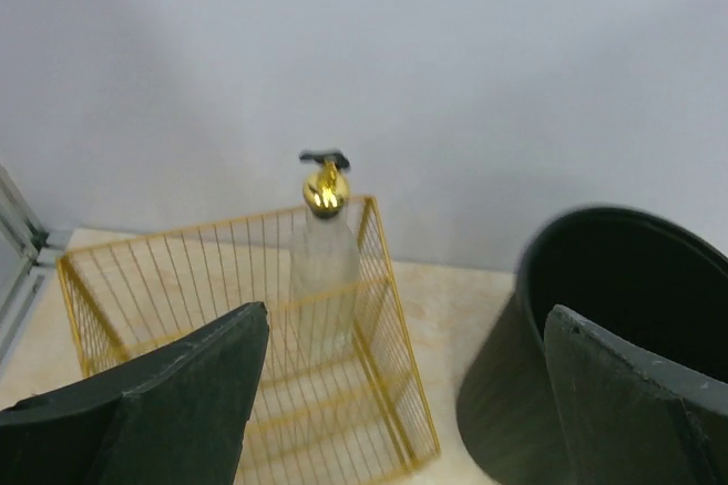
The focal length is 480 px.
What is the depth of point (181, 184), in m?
0.58
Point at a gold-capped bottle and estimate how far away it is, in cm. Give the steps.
Pixel: (323, 247)
Edge pixels: (290, 256), (359, 256)
Span in pixels = 359 - 290 = 69 px
Actual span ≈ 6.0 cm
Depth = focal length * actual span / span in pixels = 480 * 6.0 / 69 = 41.7 cm
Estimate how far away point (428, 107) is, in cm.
50.0
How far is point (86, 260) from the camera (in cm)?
61.1
